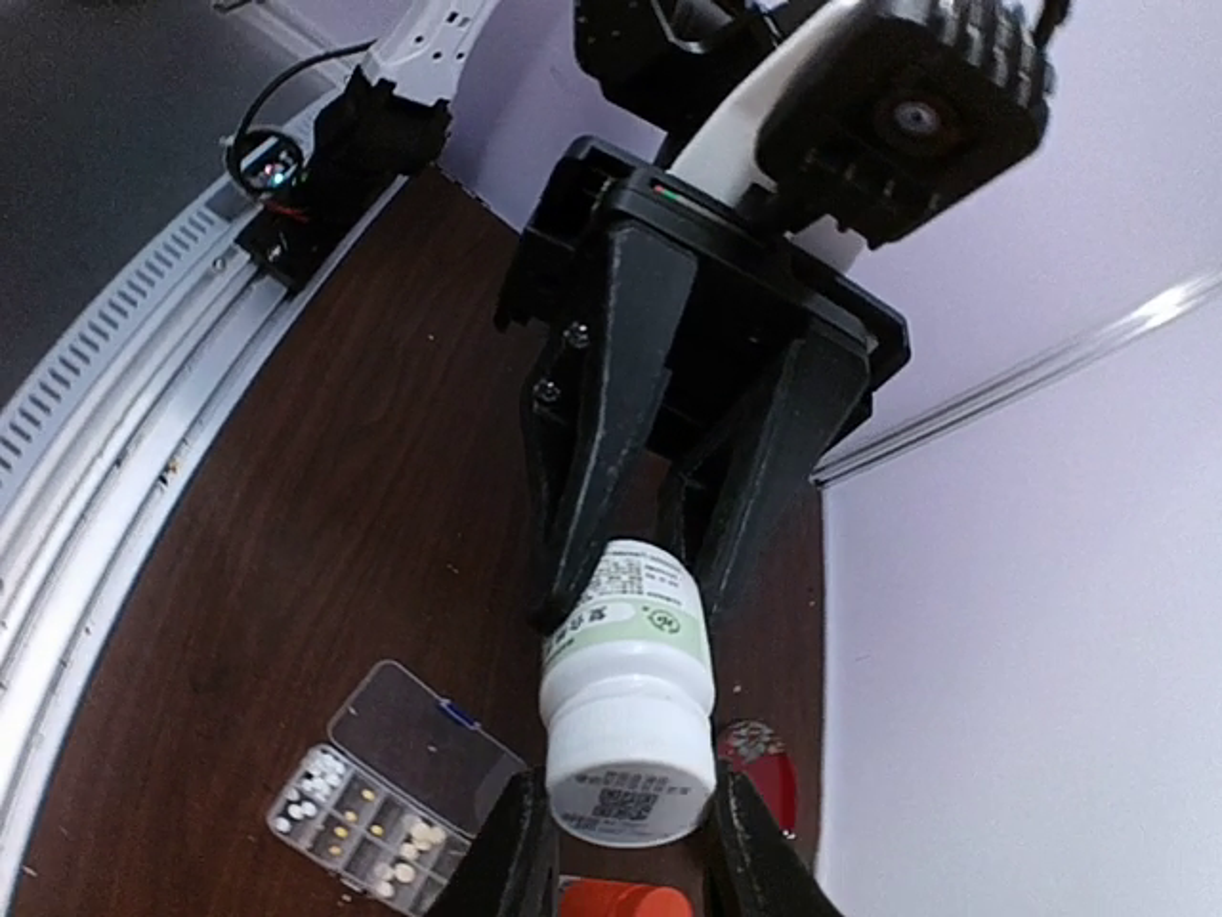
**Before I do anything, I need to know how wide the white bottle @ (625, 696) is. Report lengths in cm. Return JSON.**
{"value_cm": 2.7}

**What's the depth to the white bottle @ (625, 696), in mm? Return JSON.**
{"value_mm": 87}

